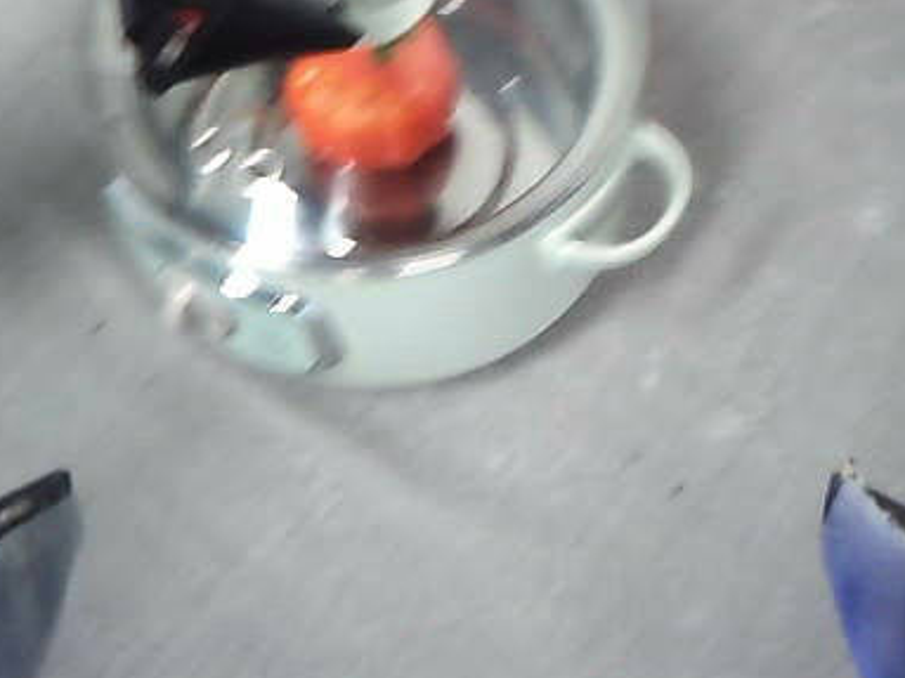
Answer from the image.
Input: Camera distance of the pumpkin seen at (x=372, y=98), in centimeters? Use a full sentence.
Output: From the lens, the pumpkin seen at (x=372, y=98) is about 48.1 cm away.
Input: From the tips of the fingers, how far is it to the pot seen at (x=412, y=324), in centimeters? Use a full sentence.
Output: The pot seen at (x=412, y=324) is located 31.3 cm from the end effector's fingertips.
Input: How far to the left or right of where the gripper is pointing is the pumpkin seen at (x=372, y=98), in centimeters? Use a full sentence.
Output: Measured sideways from the fingers, the position of the pumpkin seen at (x=372, y=98) is 3.7 cm to the left.
